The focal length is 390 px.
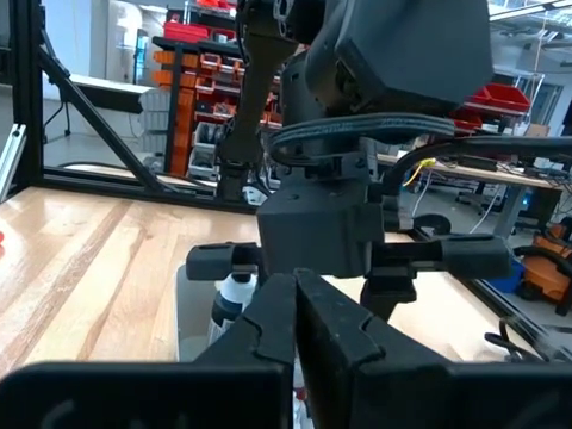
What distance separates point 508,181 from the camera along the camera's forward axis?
2.564 metres

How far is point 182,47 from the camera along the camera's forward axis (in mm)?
2234

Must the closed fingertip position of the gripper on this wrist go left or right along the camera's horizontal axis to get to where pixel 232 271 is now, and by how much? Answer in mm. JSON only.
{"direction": "left", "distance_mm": 35}

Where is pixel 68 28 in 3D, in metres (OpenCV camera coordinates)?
(-2.425, -2.079, 4.096)

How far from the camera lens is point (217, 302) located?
30.0cm

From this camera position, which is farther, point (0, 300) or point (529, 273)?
point (529, 273)

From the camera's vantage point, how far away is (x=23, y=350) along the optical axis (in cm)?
30.5

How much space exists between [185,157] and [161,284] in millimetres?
2107

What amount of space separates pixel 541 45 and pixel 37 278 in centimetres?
567.1

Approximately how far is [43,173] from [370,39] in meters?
0.684

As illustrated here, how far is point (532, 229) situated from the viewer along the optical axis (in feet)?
11.482

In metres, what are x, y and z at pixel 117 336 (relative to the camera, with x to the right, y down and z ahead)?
(-0.158, 0.114, 0.347)

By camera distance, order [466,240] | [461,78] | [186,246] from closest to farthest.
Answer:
[461,78] → [466,240] → [186,246]

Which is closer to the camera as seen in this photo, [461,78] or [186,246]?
[461,78]

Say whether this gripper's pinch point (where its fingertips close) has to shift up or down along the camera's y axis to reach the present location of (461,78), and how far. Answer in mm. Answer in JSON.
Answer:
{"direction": "up", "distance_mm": 71}

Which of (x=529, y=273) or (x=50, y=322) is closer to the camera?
(x=50, y=322)

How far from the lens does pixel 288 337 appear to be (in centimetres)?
6.6

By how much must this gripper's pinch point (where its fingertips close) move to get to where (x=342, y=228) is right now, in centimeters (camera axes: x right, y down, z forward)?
(2.1, -1.3, 5.4)

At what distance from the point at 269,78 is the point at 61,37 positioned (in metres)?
4.704

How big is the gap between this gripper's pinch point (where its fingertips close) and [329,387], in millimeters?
41

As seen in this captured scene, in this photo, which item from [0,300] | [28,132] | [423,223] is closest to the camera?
[0,300]

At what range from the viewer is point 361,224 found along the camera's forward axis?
163 mm

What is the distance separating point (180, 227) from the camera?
610 mm

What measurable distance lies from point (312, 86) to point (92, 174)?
628mm

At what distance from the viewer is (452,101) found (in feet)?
0.497

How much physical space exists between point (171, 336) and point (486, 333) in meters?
0.348

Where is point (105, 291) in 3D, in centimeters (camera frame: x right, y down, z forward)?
(-19.9, 8.4, 40.7)
